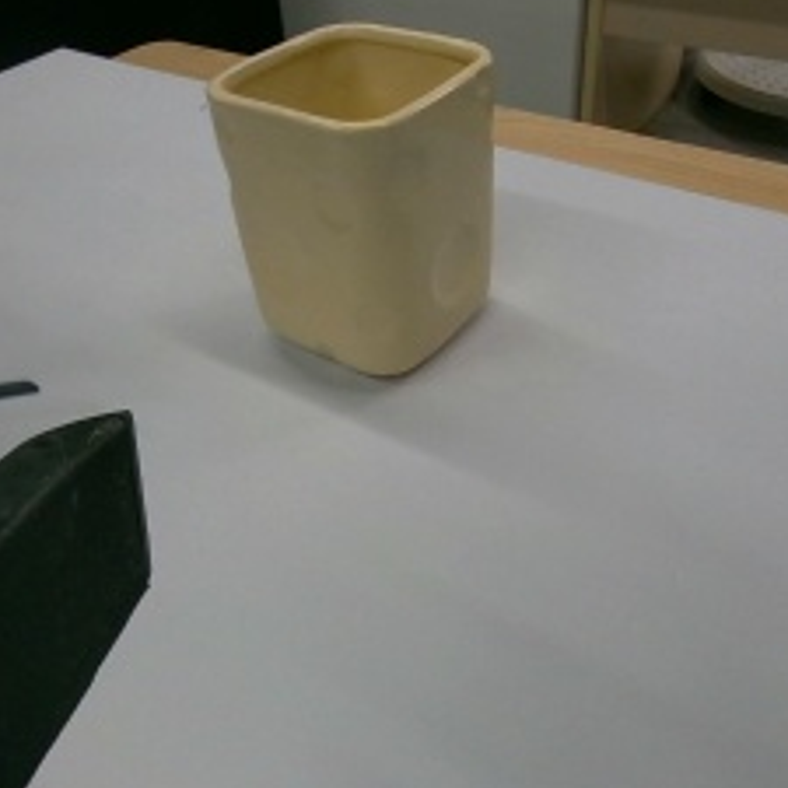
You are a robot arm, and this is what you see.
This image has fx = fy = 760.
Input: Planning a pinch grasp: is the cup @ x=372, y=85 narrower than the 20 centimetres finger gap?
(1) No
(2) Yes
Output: 2
